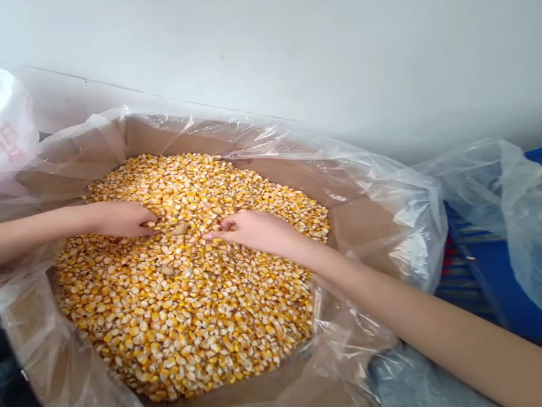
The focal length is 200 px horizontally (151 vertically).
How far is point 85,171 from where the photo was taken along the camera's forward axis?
226mm

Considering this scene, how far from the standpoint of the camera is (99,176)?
267mm

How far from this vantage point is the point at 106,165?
0.262 m

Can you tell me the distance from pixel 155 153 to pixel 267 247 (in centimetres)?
27.5

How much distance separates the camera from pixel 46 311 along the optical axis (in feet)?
0.369

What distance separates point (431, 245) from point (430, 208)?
0.176 feet

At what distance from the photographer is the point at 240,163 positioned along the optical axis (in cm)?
41.4

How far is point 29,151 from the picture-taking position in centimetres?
14.2

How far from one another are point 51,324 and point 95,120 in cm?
29.2

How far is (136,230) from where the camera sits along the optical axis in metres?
0.213

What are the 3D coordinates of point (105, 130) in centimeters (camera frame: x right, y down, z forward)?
(-20.3, -13.3, 21.0)

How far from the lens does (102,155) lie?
0.237 m

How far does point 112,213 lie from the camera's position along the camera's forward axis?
185 millimetres

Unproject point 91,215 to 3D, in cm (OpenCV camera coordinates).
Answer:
(-17.7, 1.7, 16.1)

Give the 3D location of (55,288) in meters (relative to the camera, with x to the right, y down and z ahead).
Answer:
(-0.243, 0.141, 0.164)
